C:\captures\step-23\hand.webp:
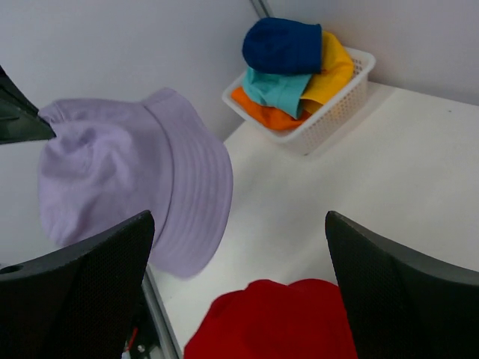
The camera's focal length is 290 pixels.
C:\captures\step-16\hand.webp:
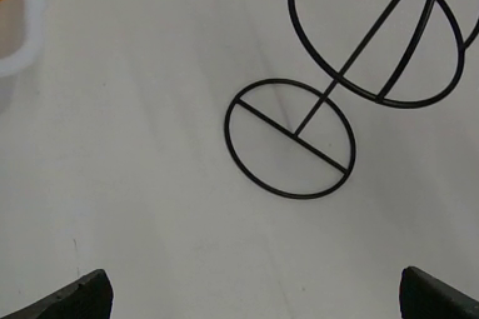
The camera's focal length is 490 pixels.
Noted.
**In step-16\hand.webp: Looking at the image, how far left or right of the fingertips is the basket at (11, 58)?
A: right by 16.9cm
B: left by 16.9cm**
B

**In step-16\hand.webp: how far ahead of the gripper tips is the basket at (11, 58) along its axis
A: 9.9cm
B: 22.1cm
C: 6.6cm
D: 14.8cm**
B

